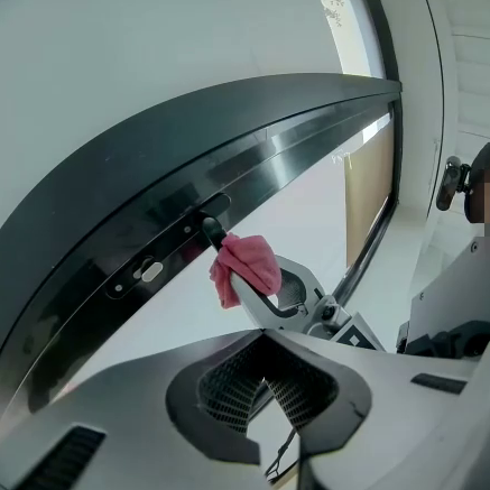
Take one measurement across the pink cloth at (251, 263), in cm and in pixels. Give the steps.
True size ≈ 7.9 cm
Edges: (211, 276), (274, 256)
Apparent size = √((274 - 211)² + (276 - 256)²) = 66 px
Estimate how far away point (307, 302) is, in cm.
19.1
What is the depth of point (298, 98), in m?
0.23
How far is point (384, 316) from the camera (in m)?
0.72
